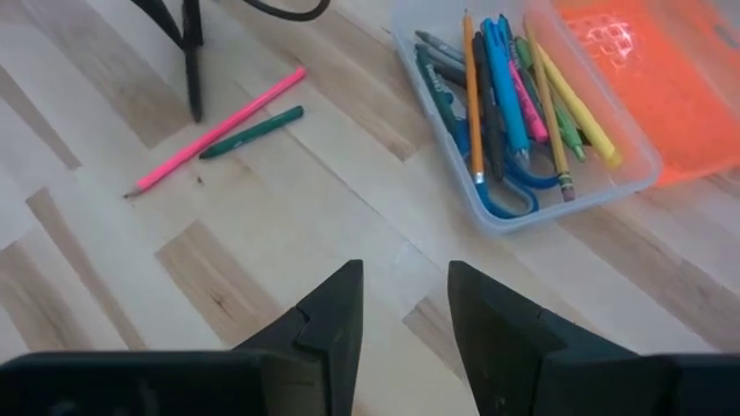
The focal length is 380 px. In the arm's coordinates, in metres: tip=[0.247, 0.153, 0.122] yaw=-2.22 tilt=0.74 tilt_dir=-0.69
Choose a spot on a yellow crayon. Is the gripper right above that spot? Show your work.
Yellow crayon: pixel (572, 97)
Going straight down, the gripper lands at: (379, 320)
Error right in the picture ≈ 0.151 m
Error up in the picture ≈ 0.168 m
Picture right, in the arm's axes = (cos(yaw), sin(yaw)) = (cos(-2.22), sin(-2.22)) = (-0.605, -0.797)
Picture up, in the arm's axes = (-sin(yaw), cos(yaw)) = (0.797, -0.605)
Move = error right × picture right + error up × picture up = 0.151 × (-0.605, -0.797) + 0.168 × (0.797, -0.605) = (0.043, -0.222) m
Goal = tip + move = (0.247, 0.153) + (0.043, -0.222) = (0.290, -0.069) m
Distance to move = √(0.043² + (-0.222)²) = 0.226 m
Lined up (within 0.02 m)? 0.226 ≥ 0.02, so no
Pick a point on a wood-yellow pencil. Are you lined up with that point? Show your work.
Wood-yellow pencil: pixel (473, 93)
Going straight down, the gripper lands at: (379, 320)
Error right in the picture ≈ 0.074 m
Error up in the picture ≈ 0.173 m
Picture right, in the arm's axes = (cos(yaw), sin(yaw)) = (cos(-2.22), sin(-2.22)) = (-0.605, -0.797)
Picture up, in the arm's axes = (-sin(yaw), cos(yaw)) = (0.797, -0.605)
Move = error right × picture right + error up × picture up = 0.074 × (-0.605, -0.797) + 0.173 × (0.797, -0.605) = (0.093, -0.164) m
Goal = tip + move = (0.247, 0.153) + (0.093, -0.164) = (0.340, -0.011) m
Distance to move = √(0.093² + (-0.164)²) = 0.189 m
Lined up (within 0.02 m)? 0.189 ≥ 0.02, so no
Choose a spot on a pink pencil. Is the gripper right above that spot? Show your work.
Pink pencil: pixel (221, 128)
Going straight down, the gripper lands at: (379, 320)
Error right in the picture ≈ -0.125 m
Error up in the picture ≈ 0.146 m
Picture right, in the arm's axes = (cos(yaw), sin(yaw)) = (cos(-2.22), sin(-2.22)) = (-0.605, -0.797)
Picture up, in the arm's axes = (-sin(yaw), cos(yaw)) = (0.797, -0.605)
Move = error right × picture right + error up × picture up = -0.125 × (-0.605, -0.797) + 0.146 × (0.797, -0.605) = (0.192, 0.011) m
Goal = tip + move = (0.247, 0.153) + (0.192, 0.011) = (0.439, 0.164) m
Distance to move = √(0.192² + 0.011²) = 0.192 m
Lined up (within 0.02 m)? 0.192 ≥ 0.02, so no
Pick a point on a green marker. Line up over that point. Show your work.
Green marker: pixel (252, 133)
Going straight down, the gripper lands at: (379, 320)
Error right in the picture ≈ -0.100 m
Error up in the picture ≈ 0.142 m
Picture right, in the arm's axes = (cos(yaw), sin(yaw)) = (cos(-2.22), sin(-2.22)) = (-0.605, -0.797)
Picture up, in the arm's axes = (-sin(yaw), cos(yaw)) = (0.797, -0.605)
Move = error right × picture right + error up × picture up = -0.100 × (-0.605, -0.797) + 0.142 × (0.797, -0.605) = (0.174, -0.006) m
Goal = tip + move = (0.247, 0.153) + (0.174, -0.006) = (0.421, 0.147) m
Distance to move = √(0.174² + (-0.006)²) = 0.174 m
Lined up before the move (within 0.02 m)? 0.174 ≥ 0.02, so no
